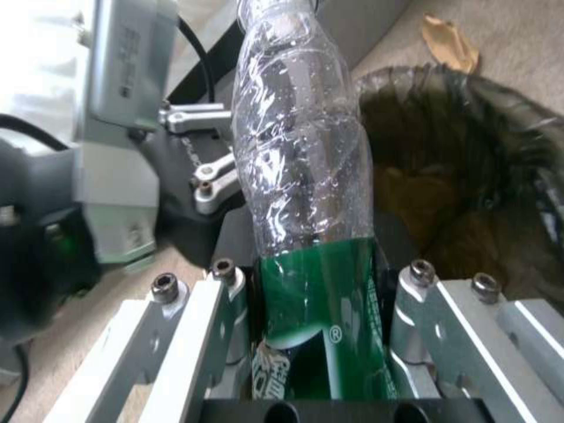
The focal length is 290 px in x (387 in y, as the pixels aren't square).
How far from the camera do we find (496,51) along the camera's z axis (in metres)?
0.62

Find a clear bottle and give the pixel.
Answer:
[305, 176]

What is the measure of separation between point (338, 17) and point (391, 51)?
0.17 m

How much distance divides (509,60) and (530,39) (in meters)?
0.05

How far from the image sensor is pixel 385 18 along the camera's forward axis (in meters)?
0.82

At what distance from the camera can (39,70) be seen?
0.58 metres

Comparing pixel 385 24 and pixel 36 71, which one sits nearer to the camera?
pixel 36 71

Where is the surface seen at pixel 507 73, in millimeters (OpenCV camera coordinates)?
(465, -214, 587)

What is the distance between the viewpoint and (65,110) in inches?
24.58

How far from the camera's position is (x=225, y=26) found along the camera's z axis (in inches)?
26.34

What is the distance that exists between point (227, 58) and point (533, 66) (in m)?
0.66

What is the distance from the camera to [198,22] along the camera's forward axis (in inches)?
24.97

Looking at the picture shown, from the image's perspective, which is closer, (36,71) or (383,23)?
(36,71)

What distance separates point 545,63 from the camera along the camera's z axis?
0.56m

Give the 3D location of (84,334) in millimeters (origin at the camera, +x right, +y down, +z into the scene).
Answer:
(-593, 278, 849)

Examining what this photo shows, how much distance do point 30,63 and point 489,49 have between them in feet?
3.20

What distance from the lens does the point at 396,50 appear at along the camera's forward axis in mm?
785
